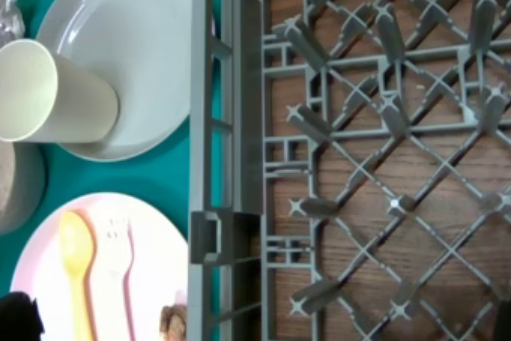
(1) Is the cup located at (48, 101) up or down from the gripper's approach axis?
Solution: Move the gripper down.
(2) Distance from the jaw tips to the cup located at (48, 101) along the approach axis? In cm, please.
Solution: About 25.0 centimeters along the axis.
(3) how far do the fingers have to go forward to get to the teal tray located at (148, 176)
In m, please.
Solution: Something like 0.284 meters.
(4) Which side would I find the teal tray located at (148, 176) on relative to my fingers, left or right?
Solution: That's left.
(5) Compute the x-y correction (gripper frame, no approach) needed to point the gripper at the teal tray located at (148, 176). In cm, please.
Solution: Move 10.0 centimeters left and 12.3 centimeters down.
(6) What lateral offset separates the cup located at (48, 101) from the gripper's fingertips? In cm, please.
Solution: Close to 15.5 centimeters left.
